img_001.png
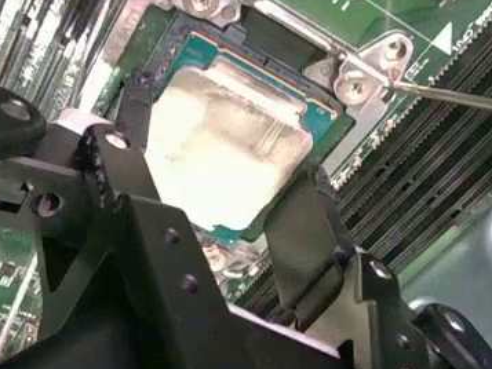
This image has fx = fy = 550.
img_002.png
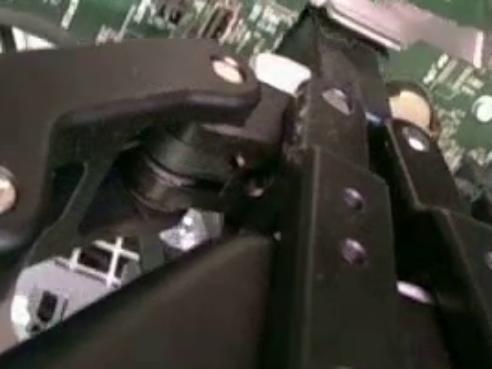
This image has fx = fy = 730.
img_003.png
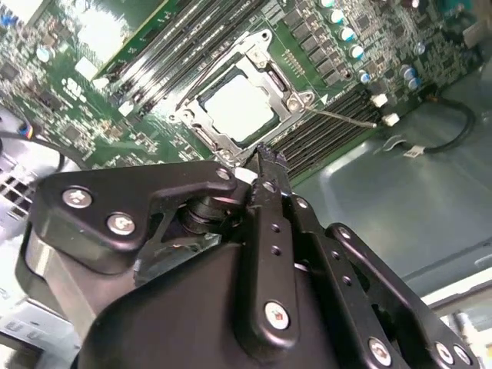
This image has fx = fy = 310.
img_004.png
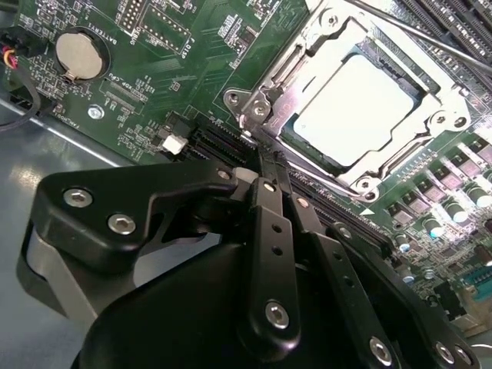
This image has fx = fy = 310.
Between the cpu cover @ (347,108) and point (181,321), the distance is 4 in.
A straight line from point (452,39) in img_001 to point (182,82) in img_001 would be 3 in long.
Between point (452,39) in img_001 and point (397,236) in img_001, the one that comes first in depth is point (452,39) in img_001.
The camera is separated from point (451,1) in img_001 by 5 in.
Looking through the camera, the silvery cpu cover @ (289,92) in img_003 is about 9 in away.
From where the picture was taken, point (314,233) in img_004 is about 4 in away.
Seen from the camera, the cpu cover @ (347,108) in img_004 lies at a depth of 5 in.
